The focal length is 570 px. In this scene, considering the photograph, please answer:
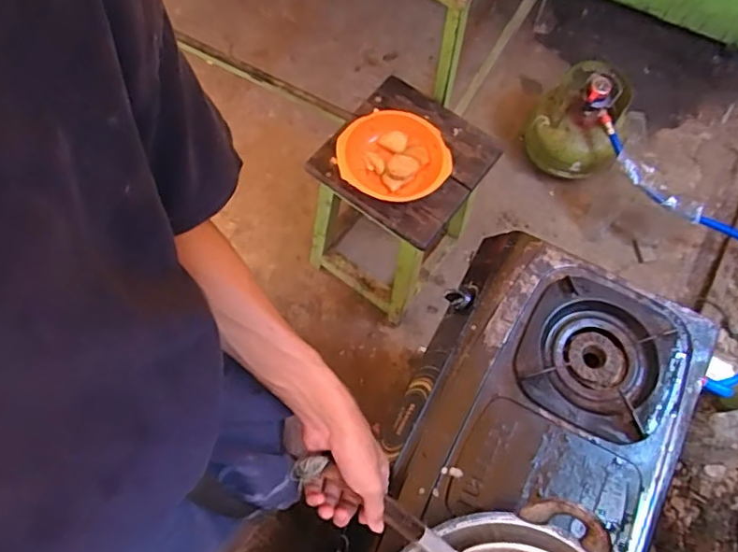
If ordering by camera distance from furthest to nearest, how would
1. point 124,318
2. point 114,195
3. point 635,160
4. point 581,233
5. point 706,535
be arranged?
point 581,233, point 635,160, point 706,535, point 124,318, point 114,195

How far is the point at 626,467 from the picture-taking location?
2.574 feet

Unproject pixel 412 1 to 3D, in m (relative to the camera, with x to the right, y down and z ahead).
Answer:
(0.145, -0.902, 1.876)

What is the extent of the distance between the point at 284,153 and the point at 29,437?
1.410m

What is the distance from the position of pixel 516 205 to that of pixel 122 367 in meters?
1.442

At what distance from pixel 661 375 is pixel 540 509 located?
0.318 metres

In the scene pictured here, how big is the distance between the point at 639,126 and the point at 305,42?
1037mm

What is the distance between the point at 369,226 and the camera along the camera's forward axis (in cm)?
154.5

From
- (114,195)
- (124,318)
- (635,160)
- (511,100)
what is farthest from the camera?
(511,100)

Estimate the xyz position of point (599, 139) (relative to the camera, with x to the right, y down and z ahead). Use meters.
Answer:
(0.624, -0.370, 1.546)

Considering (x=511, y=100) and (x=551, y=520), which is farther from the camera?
(x=511, y=100)

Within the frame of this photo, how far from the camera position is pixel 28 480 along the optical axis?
282 millimetres

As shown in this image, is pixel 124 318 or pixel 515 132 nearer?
pixel 124 318

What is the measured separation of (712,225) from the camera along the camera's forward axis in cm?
150.4

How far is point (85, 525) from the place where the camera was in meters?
0.340

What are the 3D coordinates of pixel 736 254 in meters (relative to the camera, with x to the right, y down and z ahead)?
(0.998, -0.058, 1.548)

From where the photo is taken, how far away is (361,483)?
520 millimetres

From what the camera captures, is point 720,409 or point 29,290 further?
point 720,409

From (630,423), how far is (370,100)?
0.773m

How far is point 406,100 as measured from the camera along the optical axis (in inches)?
46.74

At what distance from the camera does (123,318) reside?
27.9 centimetres

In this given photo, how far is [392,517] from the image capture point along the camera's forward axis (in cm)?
57.8

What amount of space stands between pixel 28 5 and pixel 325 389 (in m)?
0.383
